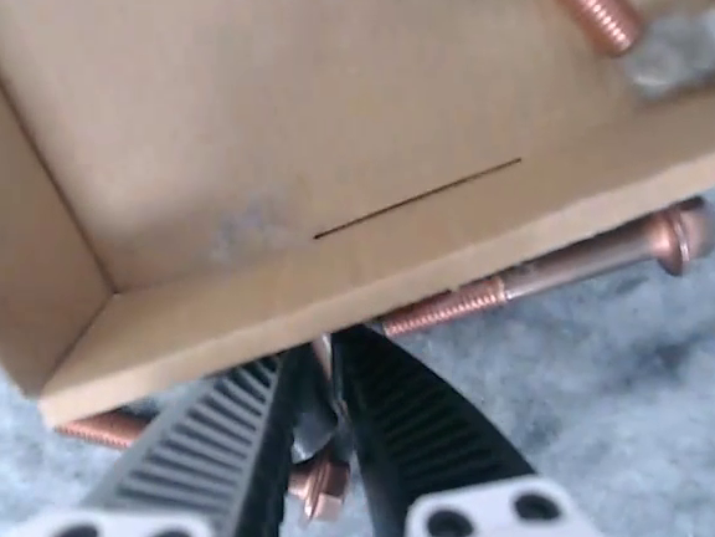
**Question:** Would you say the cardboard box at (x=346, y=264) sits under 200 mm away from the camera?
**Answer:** yes

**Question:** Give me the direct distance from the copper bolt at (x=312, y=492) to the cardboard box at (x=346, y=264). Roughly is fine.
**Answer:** around 67 mm

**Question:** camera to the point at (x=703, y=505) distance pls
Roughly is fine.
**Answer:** around 152 mm

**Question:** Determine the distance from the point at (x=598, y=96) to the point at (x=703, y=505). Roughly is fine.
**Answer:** around 115 mm

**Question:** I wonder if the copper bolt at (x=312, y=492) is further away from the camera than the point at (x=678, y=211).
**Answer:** yes

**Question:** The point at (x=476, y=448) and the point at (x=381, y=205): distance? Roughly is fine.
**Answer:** around 57 mm

